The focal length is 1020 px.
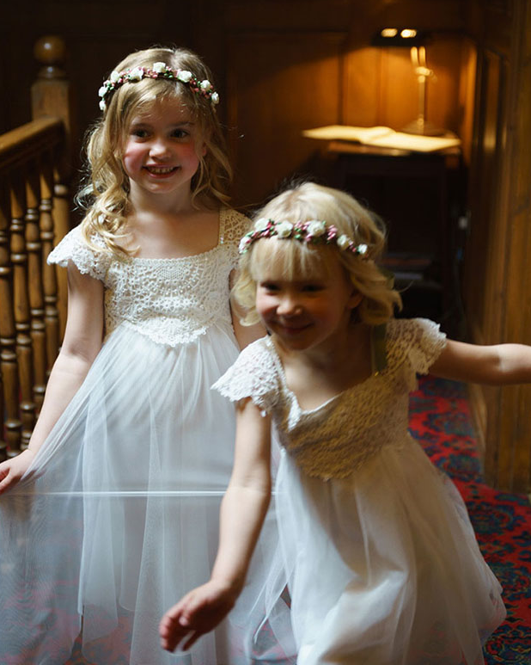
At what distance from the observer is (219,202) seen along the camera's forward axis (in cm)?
213

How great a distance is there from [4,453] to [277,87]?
276cm

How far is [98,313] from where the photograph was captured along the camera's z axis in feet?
6.68

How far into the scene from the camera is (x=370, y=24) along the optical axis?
15.2 feet

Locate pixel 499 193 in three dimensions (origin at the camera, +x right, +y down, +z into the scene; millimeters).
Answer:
(707, -420, 3110)

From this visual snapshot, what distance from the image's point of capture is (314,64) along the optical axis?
15.5 feet

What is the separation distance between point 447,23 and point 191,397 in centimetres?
317

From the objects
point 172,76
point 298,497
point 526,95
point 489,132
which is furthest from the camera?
point 489,132

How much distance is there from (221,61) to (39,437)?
124 inches

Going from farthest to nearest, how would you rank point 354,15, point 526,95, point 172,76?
point 354,15
point 526,95
point 172,76

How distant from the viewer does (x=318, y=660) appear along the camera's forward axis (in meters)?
1.47

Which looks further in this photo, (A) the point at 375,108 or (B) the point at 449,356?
(A) the point at 375,108

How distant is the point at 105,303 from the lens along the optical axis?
2050 mm

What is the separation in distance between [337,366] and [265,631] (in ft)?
2.01

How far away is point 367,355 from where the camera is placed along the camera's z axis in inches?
64.4

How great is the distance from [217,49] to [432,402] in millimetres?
1962

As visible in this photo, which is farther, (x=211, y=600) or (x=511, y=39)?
(x=511, y=39)

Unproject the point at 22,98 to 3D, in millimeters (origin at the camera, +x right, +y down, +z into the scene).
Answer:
(-1133, -1090, 4808)

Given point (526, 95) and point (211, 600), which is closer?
point (211, 600)

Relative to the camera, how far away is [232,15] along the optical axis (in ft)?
15.3

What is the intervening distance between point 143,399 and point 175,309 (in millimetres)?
189

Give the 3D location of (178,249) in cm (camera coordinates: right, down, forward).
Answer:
(-17, -16, 202)

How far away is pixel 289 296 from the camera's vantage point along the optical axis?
1.48m
